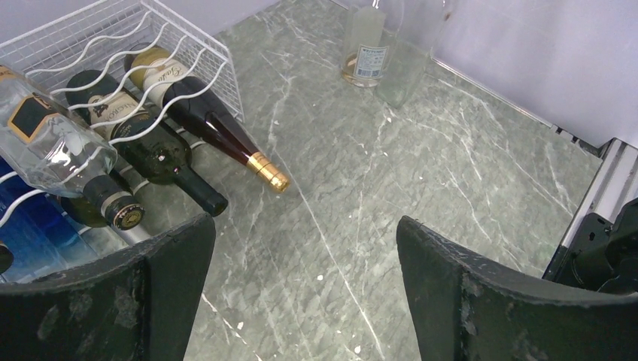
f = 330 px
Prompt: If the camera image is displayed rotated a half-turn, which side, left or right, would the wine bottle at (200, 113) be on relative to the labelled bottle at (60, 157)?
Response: Left

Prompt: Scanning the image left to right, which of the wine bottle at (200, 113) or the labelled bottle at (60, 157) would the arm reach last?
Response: The wine bottle

